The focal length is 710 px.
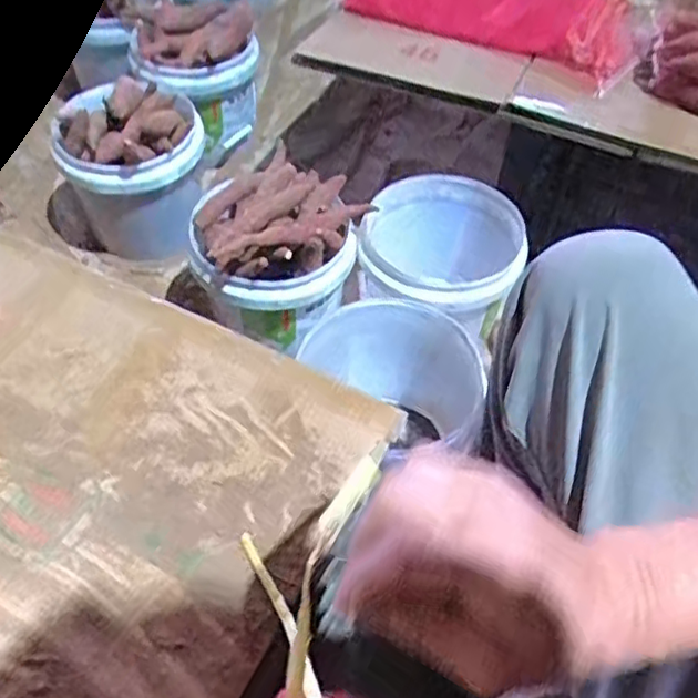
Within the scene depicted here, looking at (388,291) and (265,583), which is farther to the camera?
(388,291)

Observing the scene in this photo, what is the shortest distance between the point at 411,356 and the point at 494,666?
59.8cm

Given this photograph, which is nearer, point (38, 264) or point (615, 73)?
point (38, 264)

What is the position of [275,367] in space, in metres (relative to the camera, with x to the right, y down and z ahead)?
(-0.063, 0.016, 0.609)

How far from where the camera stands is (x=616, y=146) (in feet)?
2.89

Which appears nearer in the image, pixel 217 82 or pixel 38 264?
pixel 38 264

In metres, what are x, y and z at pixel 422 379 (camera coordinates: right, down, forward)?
(0.093, 0.038, 0.894)

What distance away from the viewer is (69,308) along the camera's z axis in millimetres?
655

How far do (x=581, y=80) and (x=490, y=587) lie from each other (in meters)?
0.85

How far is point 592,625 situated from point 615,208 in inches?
35.48

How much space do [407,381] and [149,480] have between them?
0.44 metres

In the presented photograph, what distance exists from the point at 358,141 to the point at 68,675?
4.114 ft

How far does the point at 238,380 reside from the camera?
0.60m

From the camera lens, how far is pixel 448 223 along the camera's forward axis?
1.01 metres

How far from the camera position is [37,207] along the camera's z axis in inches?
47.92

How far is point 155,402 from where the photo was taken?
0.59 meters

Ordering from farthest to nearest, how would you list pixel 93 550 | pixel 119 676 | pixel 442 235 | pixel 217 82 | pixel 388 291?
pixel 217 82, pixel 442 235, pixel 388 291, pixel 93 550, pixel 119 676

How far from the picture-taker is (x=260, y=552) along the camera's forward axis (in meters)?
0.51

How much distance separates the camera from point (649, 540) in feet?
1.12

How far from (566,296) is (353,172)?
0.98 metres

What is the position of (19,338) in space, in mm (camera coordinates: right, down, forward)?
(-292, -9, 627)

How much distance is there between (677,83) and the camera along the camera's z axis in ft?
2.91

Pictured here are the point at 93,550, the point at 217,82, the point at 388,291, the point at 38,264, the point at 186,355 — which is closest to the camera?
the point at 93,550
